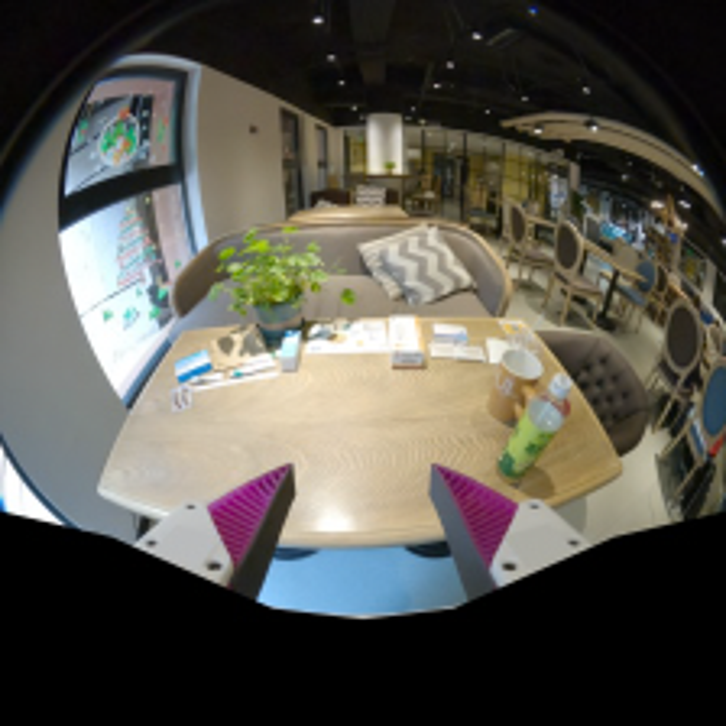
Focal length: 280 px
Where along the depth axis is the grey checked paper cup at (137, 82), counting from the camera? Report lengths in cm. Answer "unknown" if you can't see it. unknown
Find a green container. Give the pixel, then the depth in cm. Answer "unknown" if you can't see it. (513, 461), 38.8 cm
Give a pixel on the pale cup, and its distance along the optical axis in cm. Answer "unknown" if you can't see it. (516, 387), 46.2 cm
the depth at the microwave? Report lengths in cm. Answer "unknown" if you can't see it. unknown
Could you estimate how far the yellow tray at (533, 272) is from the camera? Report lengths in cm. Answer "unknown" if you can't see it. unknown
